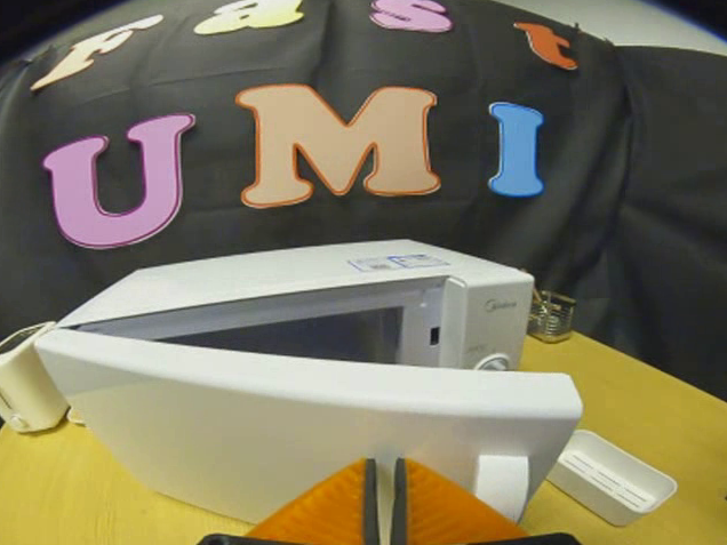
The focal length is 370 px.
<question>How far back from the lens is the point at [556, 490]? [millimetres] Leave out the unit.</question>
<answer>256</answer>
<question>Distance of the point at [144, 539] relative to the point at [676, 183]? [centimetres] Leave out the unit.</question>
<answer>127.5</answer>
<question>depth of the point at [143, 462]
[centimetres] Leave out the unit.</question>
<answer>20.3</answer>
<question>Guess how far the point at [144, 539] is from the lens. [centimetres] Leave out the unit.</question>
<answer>21.2</answer>
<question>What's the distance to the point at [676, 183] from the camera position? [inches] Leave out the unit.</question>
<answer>26.6</answer>
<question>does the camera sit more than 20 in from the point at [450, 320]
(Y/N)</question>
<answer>N</answer>
